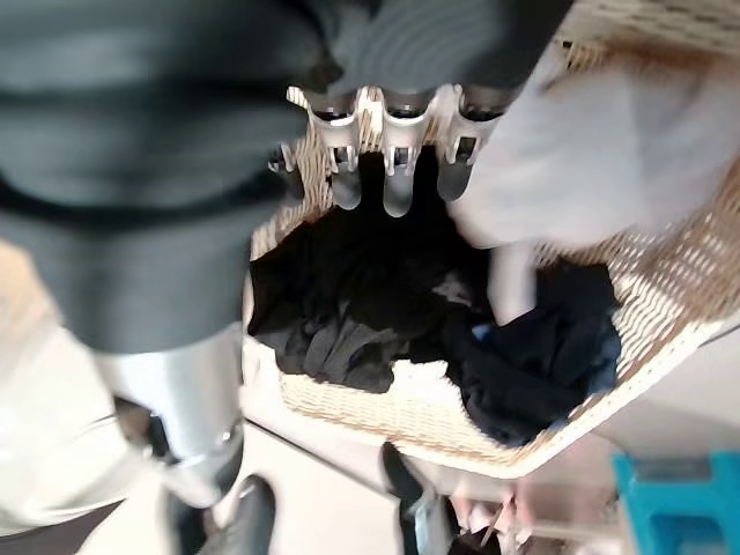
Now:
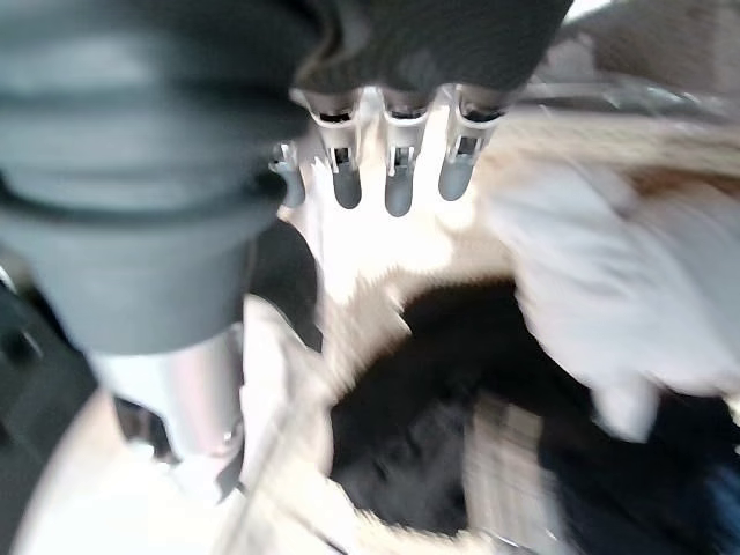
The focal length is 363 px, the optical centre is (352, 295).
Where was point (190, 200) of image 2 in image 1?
on the gripper
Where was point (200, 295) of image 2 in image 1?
on the gripper
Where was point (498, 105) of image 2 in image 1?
on the gripper
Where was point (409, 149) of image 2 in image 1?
on the gripper
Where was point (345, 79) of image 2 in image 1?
on the gripper
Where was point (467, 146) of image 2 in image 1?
on the gripper
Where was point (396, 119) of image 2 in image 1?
on the gripper
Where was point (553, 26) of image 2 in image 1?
on the gripper
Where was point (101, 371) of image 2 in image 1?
on the gripper
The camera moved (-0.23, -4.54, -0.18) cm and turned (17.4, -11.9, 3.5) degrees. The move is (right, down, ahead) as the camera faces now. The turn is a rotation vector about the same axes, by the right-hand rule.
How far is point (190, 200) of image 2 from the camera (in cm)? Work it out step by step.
Match in image 1: it moves with the camera, so can't triangulate
Depth by eye ≈ 5.7 cm
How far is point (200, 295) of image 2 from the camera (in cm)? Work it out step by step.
Match in image 1: it moves with the camera, so can't triangulate
Depth by eye ≈ 7.1 cm
